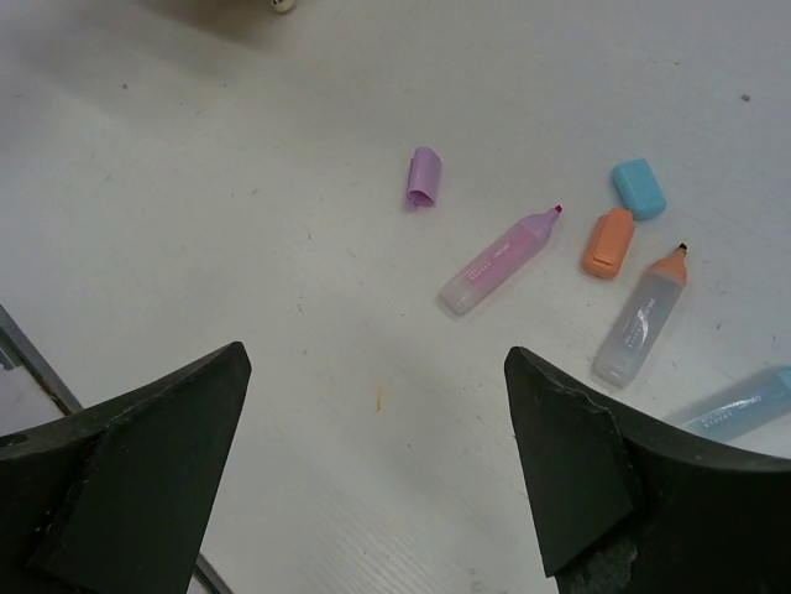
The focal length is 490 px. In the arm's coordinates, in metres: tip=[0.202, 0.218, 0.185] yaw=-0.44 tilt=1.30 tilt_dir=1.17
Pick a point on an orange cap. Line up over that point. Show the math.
Orange cap: at (608, 246)
Where the gripper would land: (430, 436)
Offset right in the picture ≈ 0.119 m
Offset up in the picture ≈ 0.113 m
Picture right, in the arm's axes = (cos(yaw), sin(yaw)) = (cos(-0.44), sin(-0.44)) = (0.905, -0.426)
Picture up, in the arm's axes = (-sin(yaw), cos(yaw)) = (0.426, 0.905)
Move = offset right × picture right + offset up × picture up = 0.119 × (0.905, -0.426) + 0.113 × (0.426, 0.905) = (0.156, 0.052) m
Goal = tip + move = (0.202, 0.218) + (0.156, 0.052) = (0.358, 0.270) m
Length of the move = √(0.156² + 0.052²) = 0.164 m
Already lined up (within 0.02 m)? 0.164 ≥ 0.02, so no
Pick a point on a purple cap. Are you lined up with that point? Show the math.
Purple cap: at (427, 166)
Where the gripper would land: (430, 436)
Offset right in the picture ≈ 0.004 m
Offset up in the picture ≈ 0.186 m
Picture right, in the arm's axes = (cos(yaw), sin(yaw)) = (cos(-0.44), sin(-0.44)) = (0.905, -0.426)
Picture up, in the arm's axes = (-sin(yaw), cos(yaw)) = (0.426, 0.905)
Move = offset right × picture right + offset up × picture up = 0.004 × (0.905, -0.426) + 0.186 × (0.426, 0.905) = (0.083, 0.167) m
Goal = tip + move = (0.202, 0.218) + (0.083, 0.167) = (0.285, 0.385) m
Length of the move = √(0.083² + 0.167²) = 0.186 m
Lined up (within 0.02 m)? 0.186 ≥ 0.02, so no
